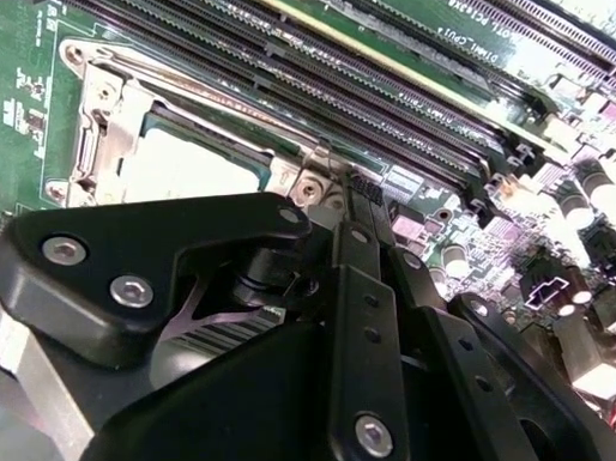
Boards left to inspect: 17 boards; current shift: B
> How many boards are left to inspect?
There are 17 boards left to inspect.
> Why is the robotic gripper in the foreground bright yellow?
The gripper in the foreground is not bright yellow; it is mainly black.
> how far is it the point at [112, 131] to pixel [46, 183]
Measure in metres.
approx. 0.045 m
> Work out how far pixel [556, 286] is from the camera's viewpoint. Measure in metres.
approx. 0.154 m
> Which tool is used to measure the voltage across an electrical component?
A voltmeter or multimeter
> Estimate, in the real 3D scene, the distance from the cpu at [188, 167] to pixel [313, 308]. Measure in metres.
approx. 0.078 m
> distance from camera to the point at [112, 131]? Measure in metres.
approx. 0.150 m
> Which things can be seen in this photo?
The photo shows a gripper with screws, a circuit board, a processor in a metal socket frame, long memory slots and several cylindrical components.
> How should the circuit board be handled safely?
The board should be held by its edges, with precautions taken against static discharge.
